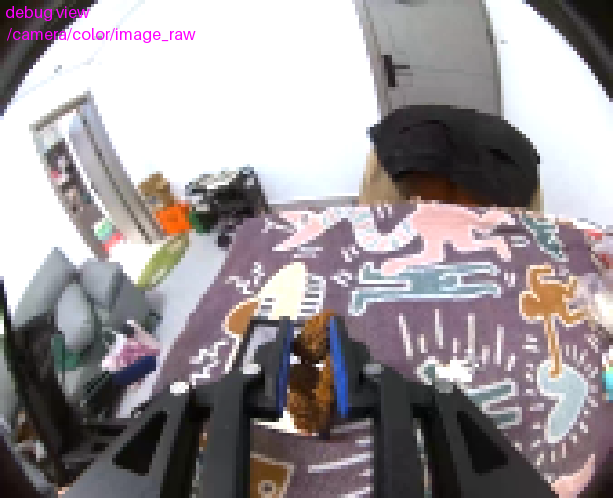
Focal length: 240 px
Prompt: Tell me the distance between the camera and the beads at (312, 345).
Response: around 4.7 in

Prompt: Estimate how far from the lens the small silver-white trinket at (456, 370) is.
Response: around 7.8 in

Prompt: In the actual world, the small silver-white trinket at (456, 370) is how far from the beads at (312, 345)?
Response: around 7.3 in

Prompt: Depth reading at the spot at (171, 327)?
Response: around 53.7 in

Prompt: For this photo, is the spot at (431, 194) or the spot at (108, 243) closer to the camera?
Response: the spot at (431, 194)

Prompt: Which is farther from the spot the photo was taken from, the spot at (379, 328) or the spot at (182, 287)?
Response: the spot at (182, 287)

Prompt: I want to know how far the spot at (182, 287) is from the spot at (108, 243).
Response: around 86.2 in

